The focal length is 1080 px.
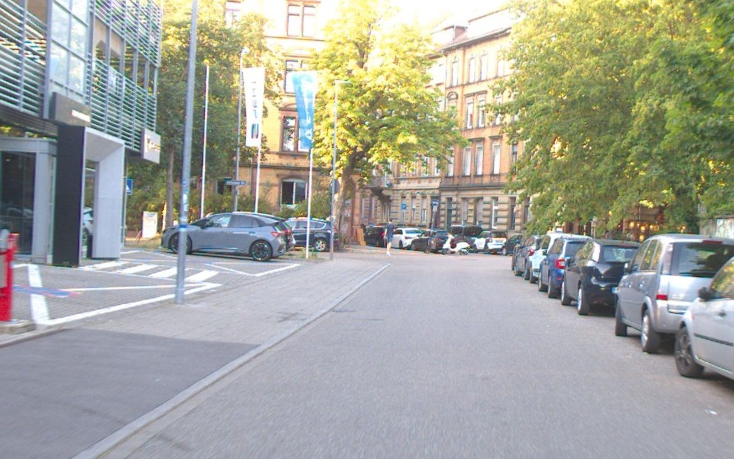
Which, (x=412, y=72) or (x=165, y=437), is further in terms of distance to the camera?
(x=412, y=72)

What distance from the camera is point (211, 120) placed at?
151 feet

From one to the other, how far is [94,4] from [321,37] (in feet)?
128

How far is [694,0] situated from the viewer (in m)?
17.6

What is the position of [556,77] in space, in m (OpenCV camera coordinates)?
(5.73, -4.41, 32.37)

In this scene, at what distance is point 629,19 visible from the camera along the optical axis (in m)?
31.1

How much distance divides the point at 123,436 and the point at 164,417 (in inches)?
34.6

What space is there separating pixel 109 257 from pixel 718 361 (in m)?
21.3

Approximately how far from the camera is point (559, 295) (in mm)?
26500

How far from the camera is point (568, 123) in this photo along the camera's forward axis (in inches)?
1246

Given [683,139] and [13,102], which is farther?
[13,102]

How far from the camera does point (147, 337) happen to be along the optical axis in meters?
14.0

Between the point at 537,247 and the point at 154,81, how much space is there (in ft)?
58.8

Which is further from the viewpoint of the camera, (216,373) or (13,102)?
(13,102)

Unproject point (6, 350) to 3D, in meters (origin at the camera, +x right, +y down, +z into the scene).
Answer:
(-3.84, 1.24, 11.97)

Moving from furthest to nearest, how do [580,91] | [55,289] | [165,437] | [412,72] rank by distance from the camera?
[412,72], [580,91], [55,289], [165,437]

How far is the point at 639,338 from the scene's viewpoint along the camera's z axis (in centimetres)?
1637

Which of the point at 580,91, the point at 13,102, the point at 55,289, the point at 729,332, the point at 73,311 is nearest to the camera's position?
the point at 729,332

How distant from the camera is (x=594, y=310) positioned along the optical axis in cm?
2257

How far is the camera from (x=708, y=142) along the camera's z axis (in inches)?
793

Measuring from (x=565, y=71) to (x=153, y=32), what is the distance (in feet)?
59.8

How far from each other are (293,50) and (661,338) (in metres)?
56.8

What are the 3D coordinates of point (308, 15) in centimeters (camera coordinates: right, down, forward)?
(-365, -1300, 6920)
